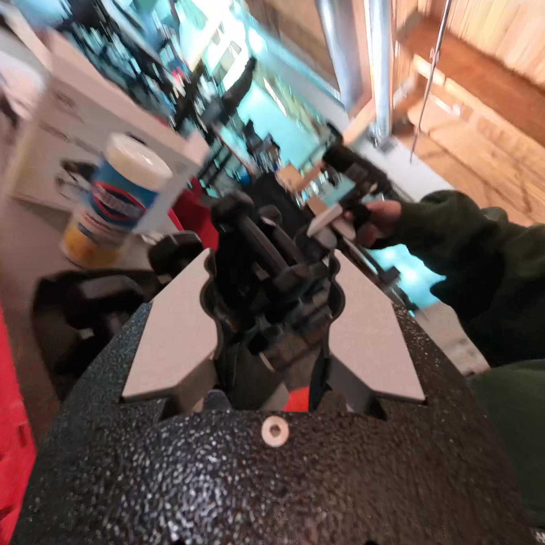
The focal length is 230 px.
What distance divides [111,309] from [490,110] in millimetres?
4187

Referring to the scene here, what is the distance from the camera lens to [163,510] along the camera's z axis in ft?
0.13

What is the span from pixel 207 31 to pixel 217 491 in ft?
23.85

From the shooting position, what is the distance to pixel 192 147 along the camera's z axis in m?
0.51

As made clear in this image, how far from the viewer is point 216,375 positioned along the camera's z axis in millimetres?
73

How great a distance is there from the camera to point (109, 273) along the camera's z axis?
1.224 feet

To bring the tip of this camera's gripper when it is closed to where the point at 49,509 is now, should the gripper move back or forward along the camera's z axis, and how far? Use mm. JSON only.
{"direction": "back", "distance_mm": 110}

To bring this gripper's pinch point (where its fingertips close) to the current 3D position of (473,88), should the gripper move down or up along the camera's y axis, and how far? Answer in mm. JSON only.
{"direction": "up", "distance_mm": 2197}

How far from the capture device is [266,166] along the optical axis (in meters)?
4.06

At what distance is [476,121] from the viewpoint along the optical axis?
11.738 feet

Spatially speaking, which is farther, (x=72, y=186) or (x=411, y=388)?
(x=72, y=186)

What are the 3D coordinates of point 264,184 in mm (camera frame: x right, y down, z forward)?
(-35, -394, 1020)

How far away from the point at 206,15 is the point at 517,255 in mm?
7320

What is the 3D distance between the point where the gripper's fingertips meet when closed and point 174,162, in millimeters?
429

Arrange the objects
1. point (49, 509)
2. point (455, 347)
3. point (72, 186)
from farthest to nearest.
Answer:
point (455, 347) → point (72, 186) → point (49, 509)

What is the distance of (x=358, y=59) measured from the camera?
11.125ft

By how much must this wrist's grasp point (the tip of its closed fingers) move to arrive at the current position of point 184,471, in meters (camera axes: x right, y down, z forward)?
(-0.017, 0.053, -0.108)

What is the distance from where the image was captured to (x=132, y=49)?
12.665 ft

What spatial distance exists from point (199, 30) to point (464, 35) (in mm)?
4998

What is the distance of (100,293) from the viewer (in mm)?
253

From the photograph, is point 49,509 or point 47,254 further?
point 47,254

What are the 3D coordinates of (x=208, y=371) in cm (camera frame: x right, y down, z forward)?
(-1.9, 3.0, 6.9)

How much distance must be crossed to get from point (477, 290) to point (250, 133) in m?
4.94

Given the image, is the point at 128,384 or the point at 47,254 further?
the point at 47,254

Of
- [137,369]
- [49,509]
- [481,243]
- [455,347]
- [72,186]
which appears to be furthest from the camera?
[455,347]

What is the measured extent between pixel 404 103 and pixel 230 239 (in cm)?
548.7

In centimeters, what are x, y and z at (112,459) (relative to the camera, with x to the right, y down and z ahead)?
(-3.4, 3.9, 4.8)
